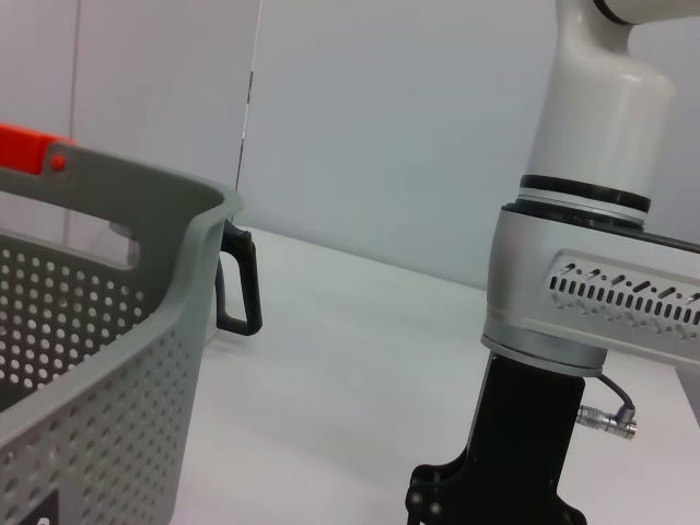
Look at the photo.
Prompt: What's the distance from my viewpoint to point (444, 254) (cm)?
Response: Point (444, 254) sits about 89.9 cm away.

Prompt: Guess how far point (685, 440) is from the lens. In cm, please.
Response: Looks like 61.4 cm.

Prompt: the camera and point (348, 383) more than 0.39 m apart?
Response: Yes.

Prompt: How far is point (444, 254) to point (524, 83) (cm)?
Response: Just about 23.7 cm.

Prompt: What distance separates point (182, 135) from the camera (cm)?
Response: Roughly 74.4 cm from the viewpoint.

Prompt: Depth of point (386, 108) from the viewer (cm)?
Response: I'd estimate 85.9 cm.

